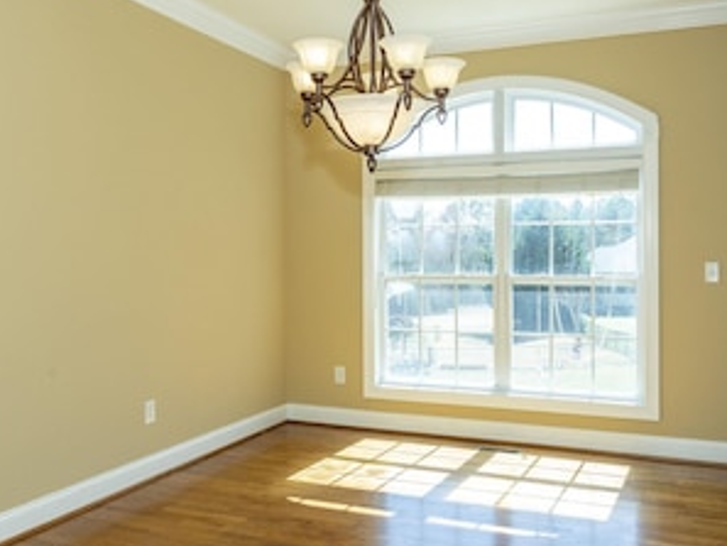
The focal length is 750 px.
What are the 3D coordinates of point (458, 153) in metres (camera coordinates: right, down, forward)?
(0.65, -0.82, 5.08)

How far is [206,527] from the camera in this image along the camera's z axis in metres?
3.48

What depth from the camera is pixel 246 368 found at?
5046 mm

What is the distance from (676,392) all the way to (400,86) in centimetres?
291

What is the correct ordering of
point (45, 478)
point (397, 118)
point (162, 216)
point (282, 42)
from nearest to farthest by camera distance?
point (397, 118)
point (45, 478)
point (162, 216)
point (282, 42)

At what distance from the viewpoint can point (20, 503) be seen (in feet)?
11.1

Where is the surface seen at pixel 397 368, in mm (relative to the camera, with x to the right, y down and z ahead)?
(245, 678, 5349)

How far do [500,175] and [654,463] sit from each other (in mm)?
2012

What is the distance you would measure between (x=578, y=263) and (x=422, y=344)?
121cm

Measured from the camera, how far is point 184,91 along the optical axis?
4.38m

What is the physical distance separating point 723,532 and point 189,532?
2.41 meters

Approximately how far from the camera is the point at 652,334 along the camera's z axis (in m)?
4.59

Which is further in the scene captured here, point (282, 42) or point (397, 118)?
point (282, 42)

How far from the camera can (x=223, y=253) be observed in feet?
15.7

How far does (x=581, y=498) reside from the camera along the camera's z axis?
3856 mm

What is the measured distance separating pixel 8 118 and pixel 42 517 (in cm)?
182

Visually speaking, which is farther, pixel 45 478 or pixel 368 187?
pixel 368 187

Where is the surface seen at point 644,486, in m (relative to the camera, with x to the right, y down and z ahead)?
(1.51, 1.14, 4.04)

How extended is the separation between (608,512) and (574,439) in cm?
115

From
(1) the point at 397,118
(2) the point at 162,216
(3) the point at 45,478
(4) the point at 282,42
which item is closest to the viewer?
(1) the point at 397,118

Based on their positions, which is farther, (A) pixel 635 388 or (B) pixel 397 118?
(A) pixel 635 388

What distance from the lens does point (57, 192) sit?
3515 mm

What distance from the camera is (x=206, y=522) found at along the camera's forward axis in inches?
139
